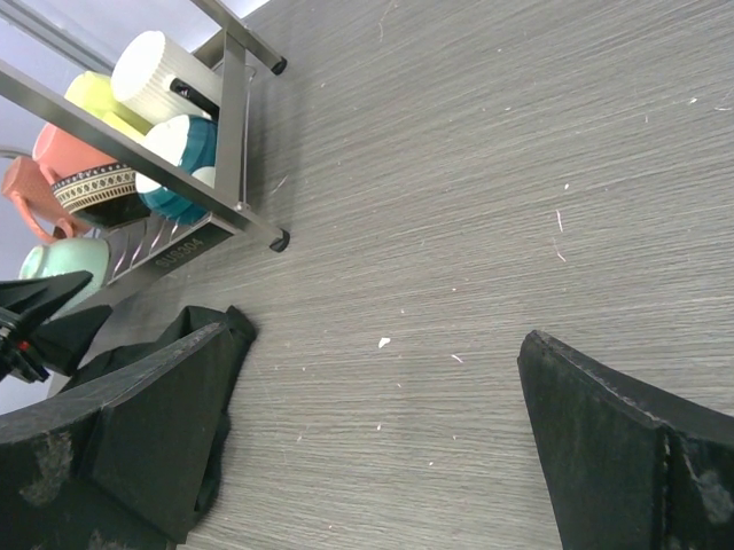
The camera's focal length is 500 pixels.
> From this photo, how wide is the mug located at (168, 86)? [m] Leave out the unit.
0.109
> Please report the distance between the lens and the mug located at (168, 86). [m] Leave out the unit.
0.499
